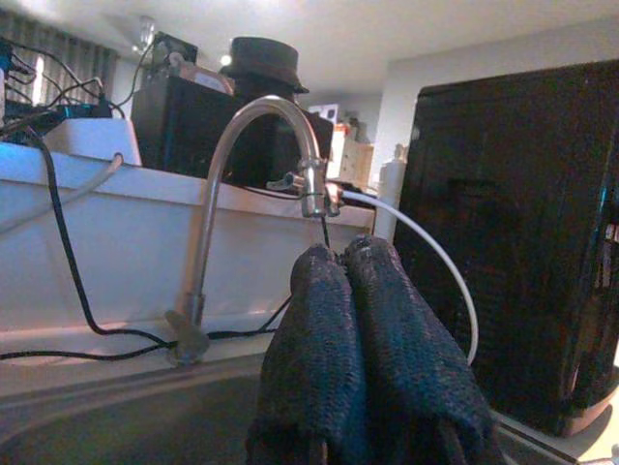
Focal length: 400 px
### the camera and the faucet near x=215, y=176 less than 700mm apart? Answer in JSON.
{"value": true}

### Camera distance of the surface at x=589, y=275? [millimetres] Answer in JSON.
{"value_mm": 457}

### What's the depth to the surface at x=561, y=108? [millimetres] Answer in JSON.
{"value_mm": 473}

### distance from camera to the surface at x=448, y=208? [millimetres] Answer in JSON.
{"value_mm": 586}

